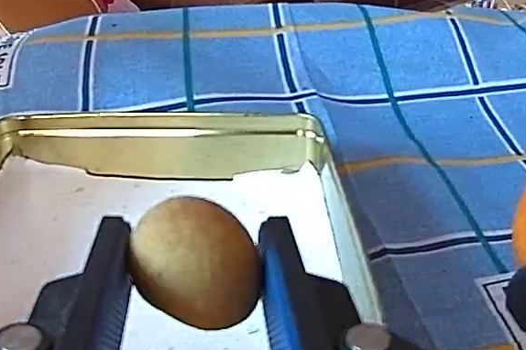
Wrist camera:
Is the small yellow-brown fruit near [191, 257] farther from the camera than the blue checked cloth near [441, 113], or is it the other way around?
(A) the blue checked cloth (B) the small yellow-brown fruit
(A)

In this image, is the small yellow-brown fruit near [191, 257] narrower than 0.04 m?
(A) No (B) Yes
(B)

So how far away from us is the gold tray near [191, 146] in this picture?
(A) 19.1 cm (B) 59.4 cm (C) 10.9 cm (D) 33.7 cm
(D)

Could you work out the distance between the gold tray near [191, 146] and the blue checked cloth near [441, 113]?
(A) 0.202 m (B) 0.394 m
(A)

